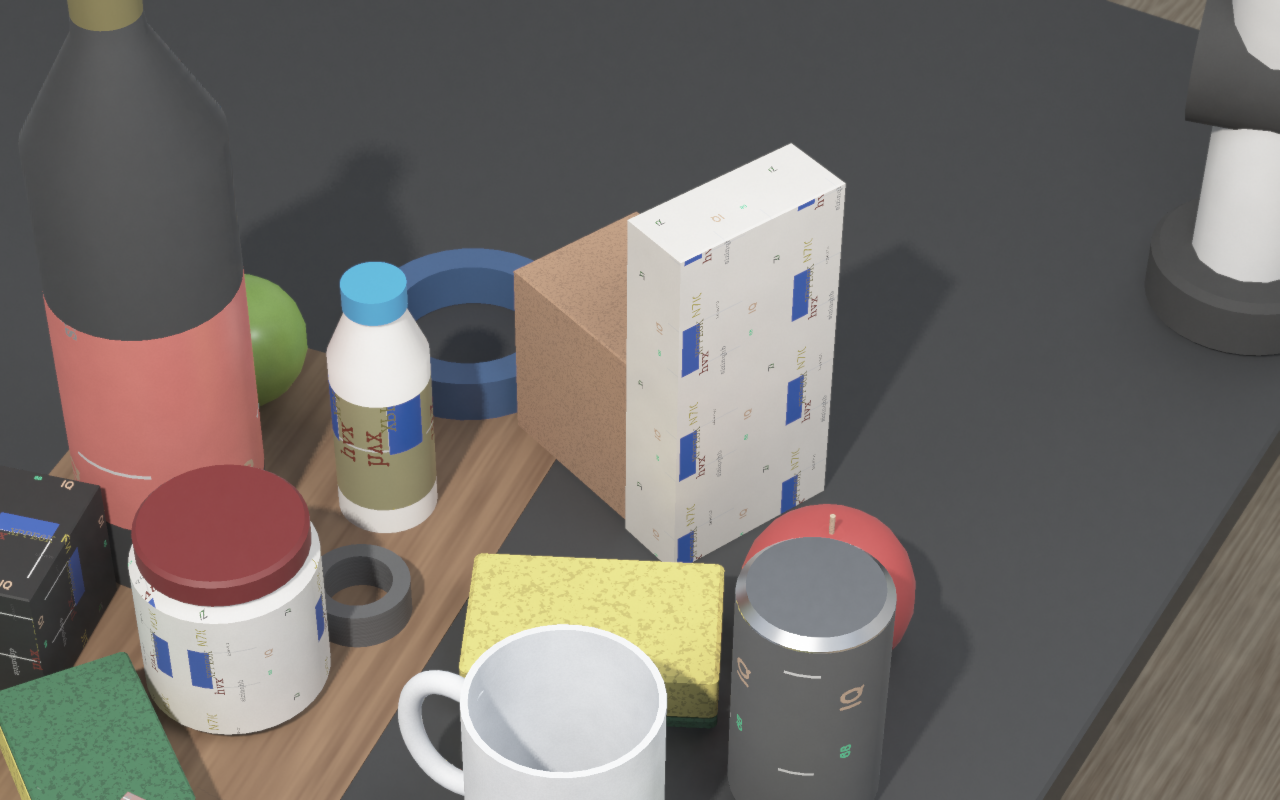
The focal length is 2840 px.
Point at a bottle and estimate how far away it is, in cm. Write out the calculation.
Position in the image: (381, 404)
Opposite edges: (330, 401), (431, 393)
Span in the image = √((431 − 330)² + (401 − 393)²) = 101 px
True span ≈ 4.7 cm
Depth = focal length × true span ÷ span in the image = 2840 × 4.7 ÷ 101 = 132.2 cm
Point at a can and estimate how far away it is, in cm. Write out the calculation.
Position in the image: (810, 672)
Opposite edges: (732, 666), (889, 673)
Span in the image = √((889 − 732)² + (673 − 666)²) = 157 px
True span ≈ 6.5 cm
Depth = focal length × true span ÷ span in the image = 2840 × 6.5 ÷ 157 = 117.6 cm
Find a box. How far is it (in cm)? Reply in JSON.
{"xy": [730, 353], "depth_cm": 127.3}
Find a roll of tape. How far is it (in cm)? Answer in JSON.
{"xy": [373, 615], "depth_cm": 129.0}
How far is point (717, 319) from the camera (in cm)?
125.3
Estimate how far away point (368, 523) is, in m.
1.355
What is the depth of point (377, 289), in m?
1.282
